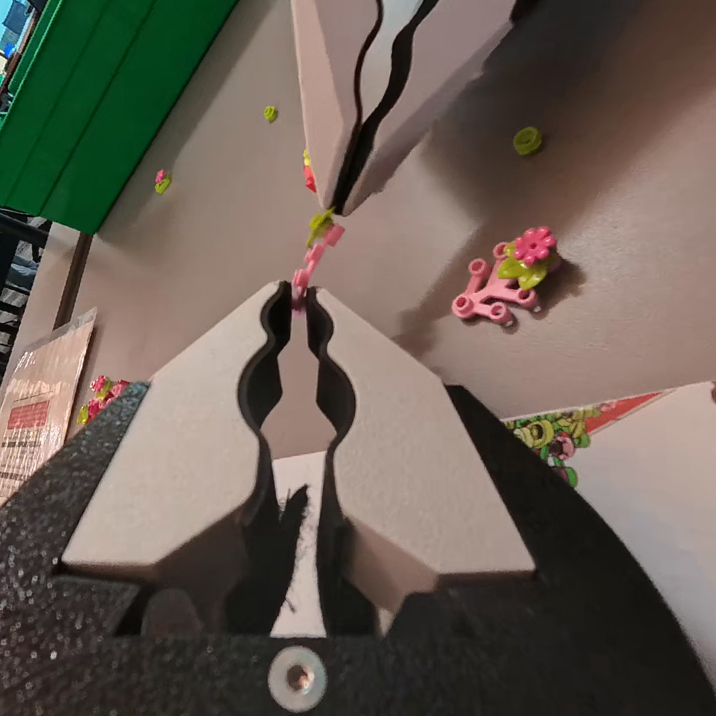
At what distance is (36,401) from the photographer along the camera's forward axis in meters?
0.39

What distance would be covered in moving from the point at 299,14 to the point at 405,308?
89mm

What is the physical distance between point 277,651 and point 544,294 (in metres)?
0.11

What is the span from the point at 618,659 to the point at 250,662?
0.04 metres

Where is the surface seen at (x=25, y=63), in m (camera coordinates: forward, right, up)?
(0.457, -0.354, 0.312)

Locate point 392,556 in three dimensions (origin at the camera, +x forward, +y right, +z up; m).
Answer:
(0.069, 0.004, -0.027)

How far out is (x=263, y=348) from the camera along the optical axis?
0.337 ft

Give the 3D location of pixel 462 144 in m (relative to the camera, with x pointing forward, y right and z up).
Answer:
(0.170, 0.033, 0.073)

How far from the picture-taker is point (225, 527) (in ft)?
0.22

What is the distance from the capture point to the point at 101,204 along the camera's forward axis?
0.41 metres

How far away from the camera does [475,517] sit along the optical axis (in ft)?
0.24

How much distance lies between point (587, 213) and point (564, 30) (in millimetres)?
67

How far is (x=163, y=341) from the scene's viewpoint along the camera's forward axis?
0.27 meters

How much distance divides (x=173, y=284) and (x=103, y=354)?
0.09 metres

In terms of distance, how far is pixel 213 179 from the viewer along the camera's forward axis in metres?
0.30

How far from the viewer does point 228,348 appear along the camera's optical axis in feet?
0.34

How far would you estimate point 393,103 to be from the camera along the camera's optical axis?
0.13 meters
